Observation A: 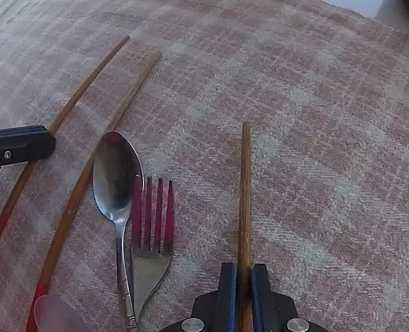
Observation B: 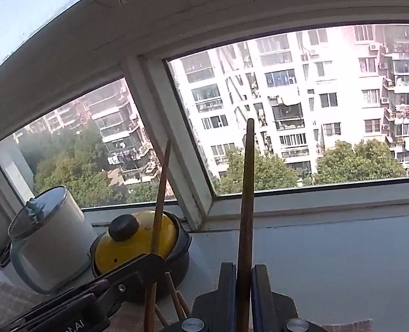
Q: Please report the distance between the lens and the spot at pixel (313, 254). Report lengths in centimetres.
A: About 38.6 centimetres
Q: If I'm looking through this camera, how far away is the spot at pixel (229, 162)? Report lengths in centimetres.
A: About 50.7 centimetres
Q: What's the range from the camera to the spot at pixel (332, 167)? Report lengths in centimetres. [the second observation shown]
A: About 45.2 centimetres
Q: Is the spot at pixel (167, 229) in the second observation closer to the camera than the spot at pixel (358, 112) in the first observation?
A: No
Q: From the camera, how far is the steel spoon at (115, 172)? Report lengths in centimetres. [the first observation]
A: About 15.4 centimetres
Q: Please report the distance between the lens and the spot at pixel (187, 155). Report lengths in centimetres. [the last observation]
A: About 48.6 centimetres
